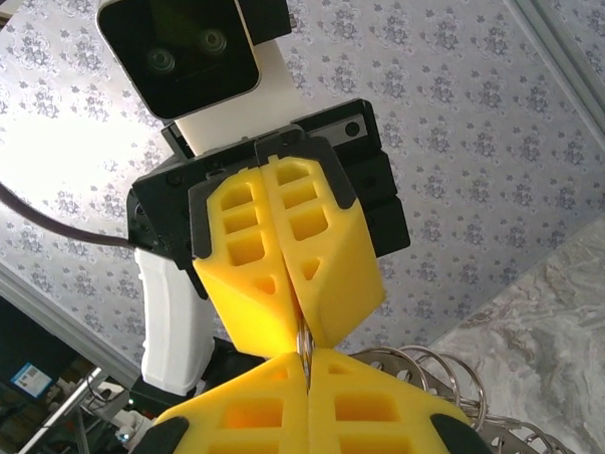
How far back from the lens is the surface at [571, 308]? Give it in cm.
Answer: I'd say 60.7 centimetres.
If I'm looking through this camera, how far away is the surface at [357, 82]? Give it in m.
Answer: Around 0.676 metres.
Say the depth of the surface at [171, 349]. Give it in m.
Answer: 0.354 metres from the camera.
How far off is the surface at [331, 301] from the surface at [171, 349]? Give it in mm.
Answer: That's roughly 299 millimetres.
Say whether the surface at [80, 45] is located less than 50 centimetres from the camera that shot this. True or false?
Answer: False.
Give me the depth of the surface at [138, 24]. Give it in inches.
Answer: The surface at [138, 24] sits about 4.7 inches away.
